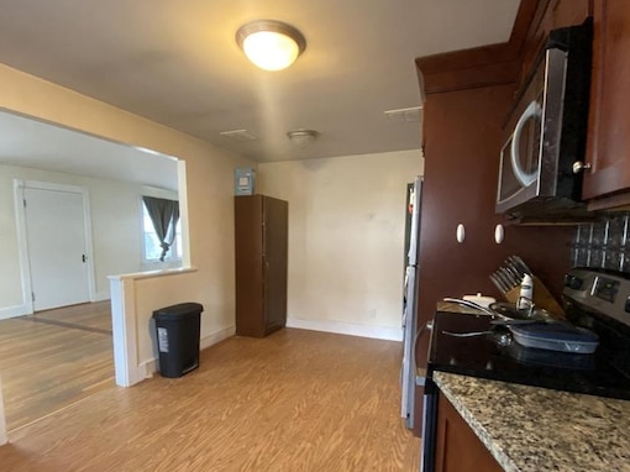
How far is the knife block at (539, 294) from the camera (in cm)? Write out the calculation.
Edges: (504, 293), (565, 315)
True size: about 32.3 cm
Apparent size = sqrt((565 - 504)^2 + (315 - 293)^2) = 65 px
Focal length: about 330 px
Depth = focal length * true size / apparent size = 330 * 32.3 / 65 = 164.0 cm
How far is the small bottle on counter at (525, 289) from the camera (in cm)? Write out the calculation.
Edges: (526, 273), (524, 310)
True size: about 17.7 cm
Apparent size = sqrt((526 - 524)^2 + (310 - 273)^2) = 37 px
Depth = focal length * true size / apparent size = 330 * 17.7 / 37 = 157.9 cm
